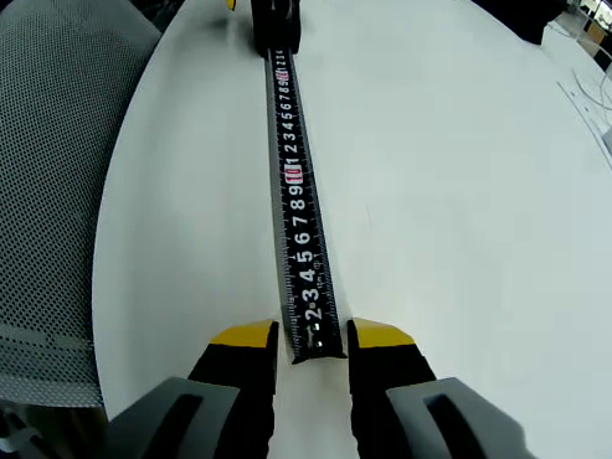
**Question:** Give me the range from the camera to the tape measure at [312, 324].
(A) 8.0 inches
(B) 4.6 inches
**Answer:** B

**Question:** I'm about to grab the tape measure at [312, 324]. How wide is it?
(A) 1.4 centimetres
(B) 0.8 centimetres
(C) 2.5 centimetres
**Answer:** C

